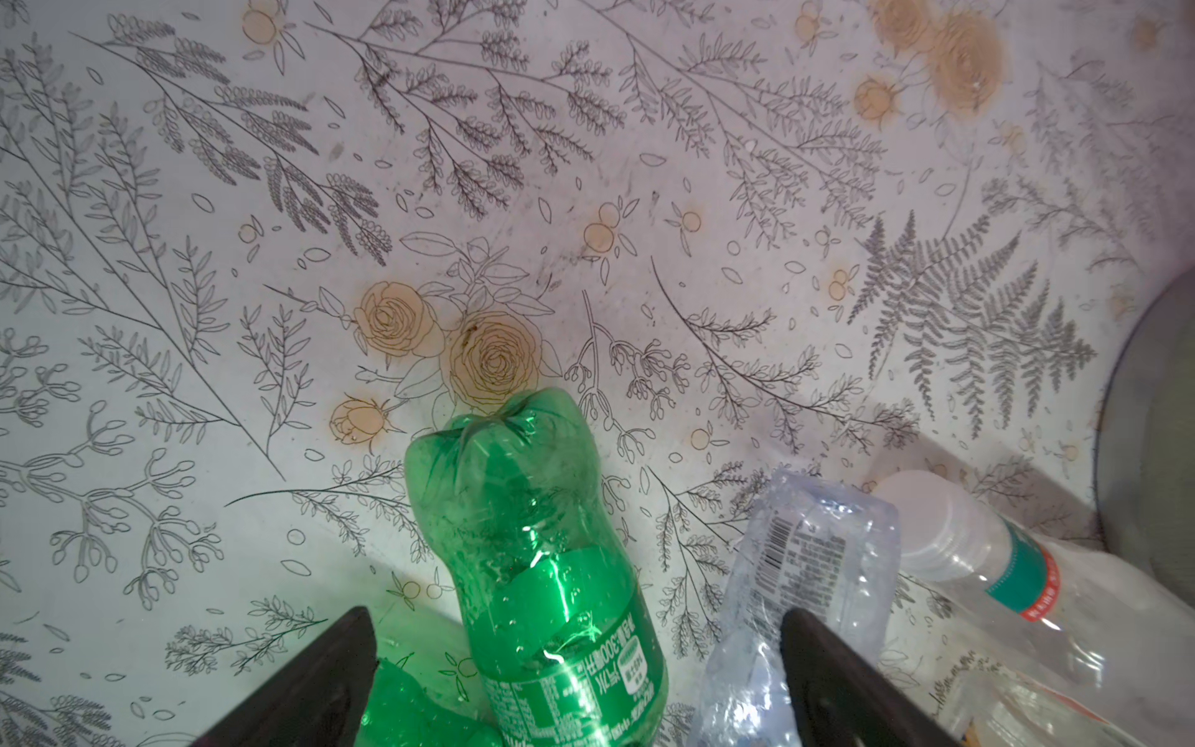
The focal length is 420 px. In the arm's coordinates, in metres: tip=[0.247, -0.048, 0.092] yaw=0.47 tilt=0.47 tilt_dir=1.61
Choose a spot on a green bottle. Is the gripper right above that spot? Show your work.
Green bottle: pixel (504, 475)
Where the gripper would land: (561, 562)
Offset right in the image ≈ -0.016 m
Offset up in the image ≈ 0.023 m
Image right, in the arm's axes = (cos(yaw), sin(yaw)) = (cos(0.47), sin(0.47)) = (0.892, 0.453)
Image up, in the arm's axes = (-sin(yaw), cos(yaw)) = (-0.453, 0.892)
Move = offset right · image right + offset up · image up = -0.016 · (0.892, 0.453) + 0.023 · (-0.453, 0.892) = (-0.025, 0.013) m
Goal = tip + move = (0.247, -0.048) + (-0.025, 0.013) = (0.222, -0.035) m
Length of the move = √((-0.025)² + 0.013²) = 0.028 m
Lined up (within 0.02 m)? 0.028 ≥ 0.02, so no
